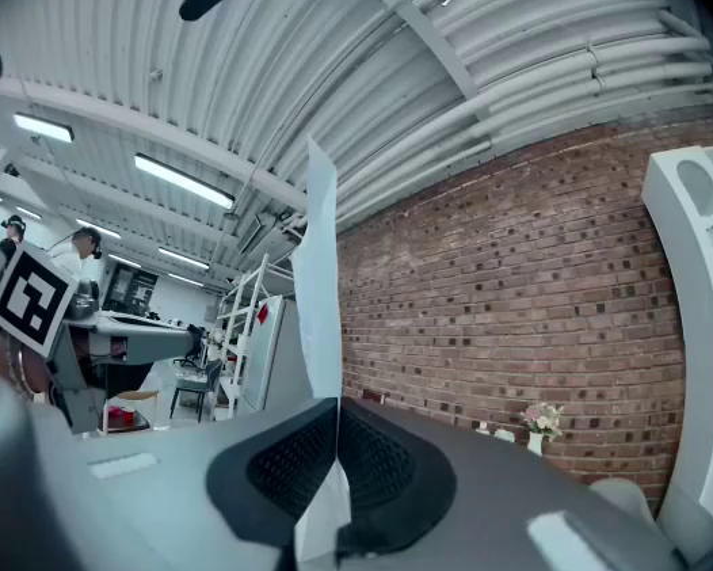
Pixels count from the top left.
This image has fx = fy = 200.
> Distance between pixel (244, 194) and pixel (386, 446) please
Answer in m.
2.978 m
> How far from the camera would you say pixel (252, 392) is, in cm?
124.1 cm
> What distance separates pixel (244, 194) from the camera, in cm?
233.6 cm
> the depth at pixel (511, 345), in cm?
81.6 cm
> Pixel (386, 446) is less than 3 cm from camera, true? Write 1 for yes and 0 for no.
0
